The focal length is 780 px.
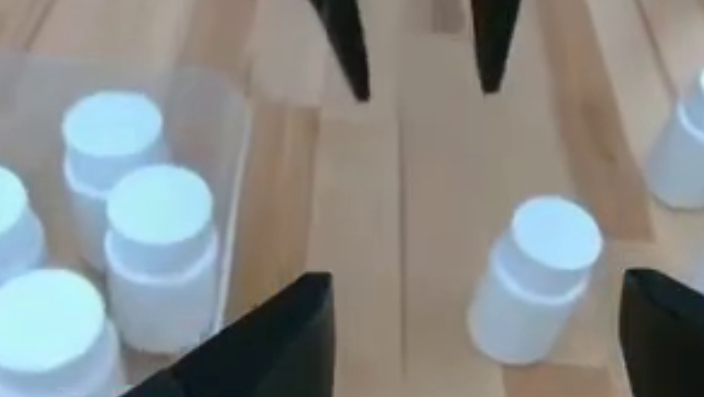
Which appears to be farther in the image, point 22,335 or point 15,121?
point 15,121

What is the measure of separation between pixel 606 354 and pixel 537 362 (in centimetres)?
3.4

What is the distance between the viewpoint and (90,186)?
297mm

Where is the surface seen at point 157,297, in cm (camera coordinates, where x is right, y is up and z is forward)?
(-6.8, -3.4, 28.2)

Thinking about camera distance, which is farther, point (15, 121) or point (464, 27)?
point (464, 27)

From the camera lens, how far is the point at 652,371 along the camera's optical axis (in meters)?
0.092

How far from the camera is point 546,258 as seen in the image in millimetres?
282

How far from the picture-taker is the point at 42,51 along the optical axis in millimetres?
427

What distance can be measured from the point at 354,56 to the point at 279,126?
0.443 ft

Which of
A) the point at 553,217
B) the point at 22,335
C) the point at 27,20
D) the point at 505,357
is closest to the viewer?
the point at 22,335

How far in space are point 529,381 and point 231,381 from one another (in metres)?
0.275

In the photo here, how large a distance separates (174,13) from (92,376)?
0.273 meters

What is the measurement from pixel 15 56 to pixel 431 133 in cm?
22.4

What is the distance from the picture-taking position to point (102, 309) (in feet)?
0.803

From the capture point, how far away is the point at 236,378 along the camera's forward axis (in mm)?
75

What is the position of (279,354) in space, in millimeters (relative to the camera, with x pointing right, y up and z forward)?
(-7, -16, 80)

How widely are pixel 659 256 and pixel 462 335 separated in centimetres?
11.8

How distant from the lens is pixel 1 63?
0.416m

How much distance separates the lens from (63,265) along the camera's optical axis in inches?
13.41

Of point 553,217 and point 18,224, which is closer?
point 18,224

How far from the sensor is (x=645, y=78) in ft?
1.567

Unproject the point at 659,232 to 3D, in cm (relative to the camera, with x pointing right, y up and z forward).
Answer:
(16.0, -1.7, 39.3)

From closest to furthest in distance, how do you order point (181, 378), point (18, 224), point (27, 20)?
point (181, 378)
point (18, 224)
point (27, 20)
